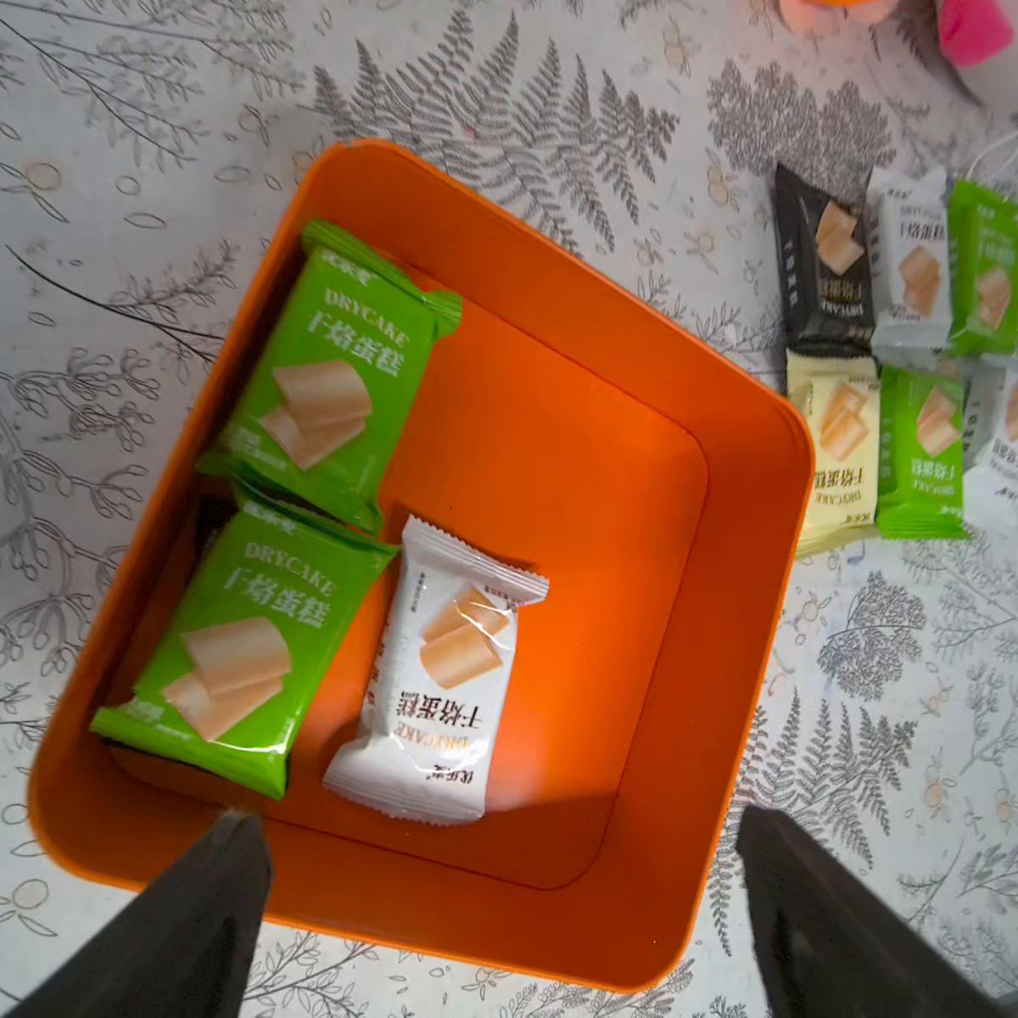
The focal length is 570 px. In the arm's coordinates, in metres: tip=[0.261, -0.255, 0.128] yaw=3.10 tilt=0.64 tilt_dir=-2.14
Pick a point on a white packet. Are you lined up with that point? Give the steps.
White packet: pixel (411, 769)
Where the gripper would land if lowered straight down: (385, 700)
Offset right in the picture ≈ 0.009 m
Offset up in the picture ≈ -0.022 m
Picture right, in the arm's axes = (cos(yaw), sin(yaw)) = (cos(3.10), sin(3.10)) = (-0.999, 0.042)
Picture up, in the arm's axes = (-sin(yaw), cos(yaw)) = (-0.042, -0.999)
Move = offset right * picture right + offset up * picture up = 0.009 * (-0.999, 0.042) + (-0.022) * (-0.042, -0.999) = (-0.008, 0.022) m
Goal = tip + move = (0.261, -0.255) + (-0.008, 0.022) = (0.253, -0.233) m
Distance to move = sqrt((-0.008)^2 + 0.022^2) = 0.023 m
Lined up (within 0.02 m)? 0.023 >= 0.02, so no
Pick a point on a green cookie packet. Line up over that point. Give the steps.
Green cookie packet: pixel (920, 468)
Where the gripper would land if lowered straight down: (385, 700)
Offset right in the picture ≈ 0.260 m
Offset up in the picture ≈ 0.085 m
Picture right, in the arm's axes = (cos(yaw), sin(yaw)) = (cos(3.10), sin(3.10)) = (-0.999, 0.042)
Picture up, in the arm's axes = (-sin(yaw), cos(yaw)) = (-0.042, -0.999)
Move = offset right * picture right + offset up * picture up = 0.260 * (-0.999, 0.042) + 0.085 * (-0.042, -0.999) = (-0.263, -0.074) m
Goal = tip + move = (0.261, -0.255) + (-0.263, -0.074) = (-0.002, -0.329) m
Distance to move = sqrt((-0.263)^2 + (-0.074)^2) = 0.273 m
Already lined up (within 0.02 m)? 0.273 >= 0.02, so no
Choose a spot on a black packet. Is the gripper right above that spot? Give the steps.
Black packet: pixel (824, 294)
Where the gripper would land if lowered straight down: (385, 700)
Offset right in the picture ≈ 0.197 m
Offset up in the picture ≈ 0.155 m
Picture right, in the arm's axes = (cos(yaw), sin(yaw)) = (cos(3.10), sin(3.10)) = (-0.999, 0.042)
Picture up, in the arm's axes = (-sin(yaw), cos(yaw)) = (-0.042, -0.999)
Move = offset right * picture right + offset up * picture up = 0.197 * (-0.999, 0.042) + 0.155 * (-0.042, -0.999) = (-0.203, -0.147) m
Goal = tip + move = (0.261, -0.255) + (-0.203, -0.147) = (0.058, -0.402) m
Distance to move = sqrt((-0.203)^2 + (-0.147)^2) = 0.251 m
Lined up (within 0.02 m)? 0.251 >= 0.02, so no
